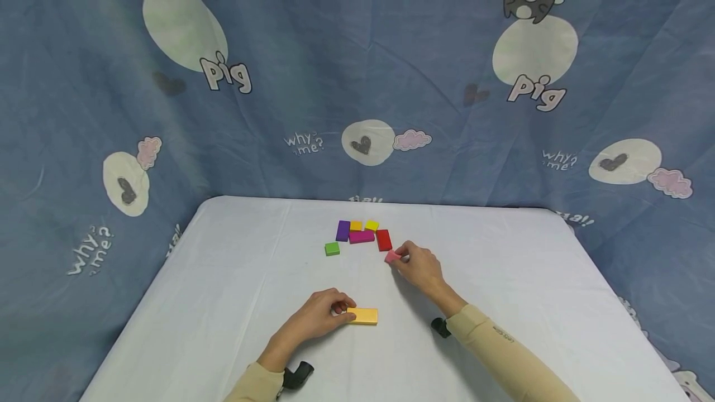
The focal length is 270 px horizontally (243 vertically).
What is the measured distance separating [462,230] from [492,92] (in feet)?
1.211

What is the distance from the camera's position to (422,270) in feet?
1.675

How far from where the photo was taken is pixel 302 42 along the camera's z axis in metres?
0.452

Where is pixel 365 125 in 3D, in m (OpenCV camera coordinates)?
(-0.003, -0.177, 0.571)

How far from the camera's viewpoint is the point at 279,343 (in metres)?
0.406

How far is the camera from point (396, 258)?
0.606 meters

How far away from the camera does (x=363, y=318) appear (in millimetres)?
517

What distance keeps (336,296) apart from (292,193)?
0.358m

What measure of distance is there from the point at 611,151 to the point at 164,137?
38.78 inches

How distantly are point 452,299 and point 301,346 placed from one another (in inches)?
11.09

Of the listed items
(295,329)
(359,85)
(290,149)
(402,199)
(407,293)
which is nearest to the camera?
(295,329)

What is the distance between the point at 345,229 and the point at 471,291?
326 millimetres

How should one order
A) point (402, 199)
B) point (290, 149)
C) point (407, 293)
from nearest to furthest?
point (407, 293) → point (290, 149) → point (402, 199)

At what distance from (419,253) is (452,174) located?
0.288 m

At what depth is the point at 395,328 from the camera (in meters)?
0.515

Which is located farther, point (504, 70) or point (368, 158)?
point (368, 158)

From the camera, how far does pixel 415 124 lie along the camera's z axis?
60.3 cm

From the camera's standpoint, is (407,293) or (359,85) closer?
(359,85)

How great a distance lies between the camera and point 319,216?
70.7cm

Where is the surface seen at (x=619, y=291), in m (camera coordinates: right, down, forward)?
(0.576, 0.231, 0.615)

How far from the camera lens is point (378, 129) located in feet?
1.928

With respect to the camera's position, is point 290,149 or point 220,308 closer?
point 220,308

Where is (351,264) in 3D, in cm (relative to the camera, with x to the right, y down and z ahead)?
(-3.5, 16.2, 61.2)
